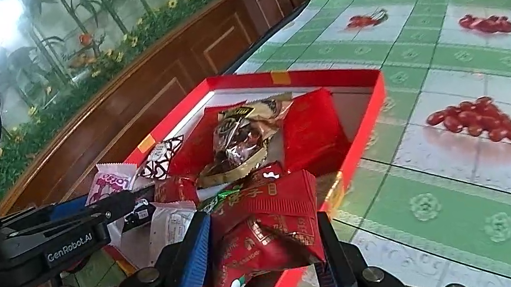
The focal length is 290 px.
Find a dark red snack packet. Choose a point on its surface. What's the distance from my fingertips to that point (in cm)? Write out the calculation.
Where the fingertips would meet: at (261, 224), depth ≈ 12.9 cm
Dark red snack packet: at (316, 144), depth ≈ 23.7 cm
Ahead = object depth - fingertip depth = 23.7 - 12.9 = 10.8 cm
Right of the fingertips ≈ 4.6 cm
Down from the fingertips ≈ -3.6 cm
Straight-line distance = sqrt(ahead^2 + right^2 + down^2) = sqrt(10.8^2 + 4.6^2 + (-3.6)^2) = 12.3 cm
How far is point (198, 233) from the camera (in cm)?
9.7
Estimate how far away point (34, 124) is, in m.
0.796
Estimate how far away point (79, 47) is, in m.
0.893
